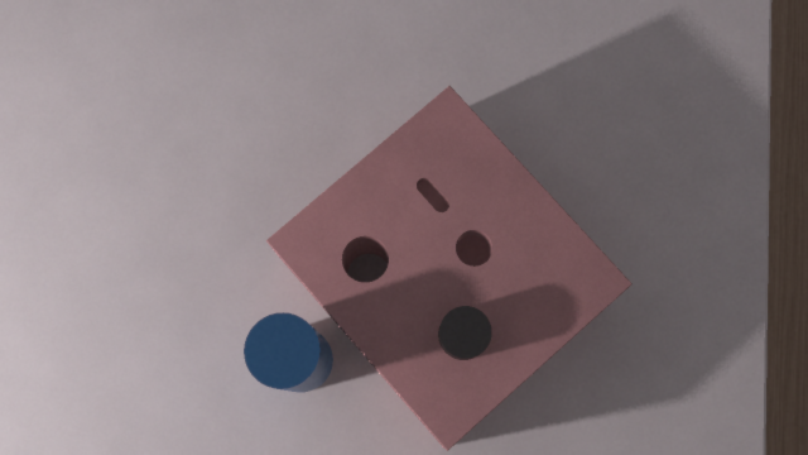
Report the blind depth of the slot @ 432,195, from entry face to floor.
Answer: Around 0.8 centimeters
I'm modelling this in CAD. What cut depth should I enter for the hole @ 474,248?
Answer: Around 1.6 centimeters
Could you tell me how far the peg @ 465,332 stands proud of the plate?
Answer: Around 1.7 centimeters
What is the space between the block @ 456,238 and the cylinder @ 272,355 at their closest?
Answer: Around 0.9 centimeters
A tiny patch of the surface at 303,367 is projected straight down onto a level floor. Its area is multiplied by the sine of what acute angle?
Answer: Around 90°
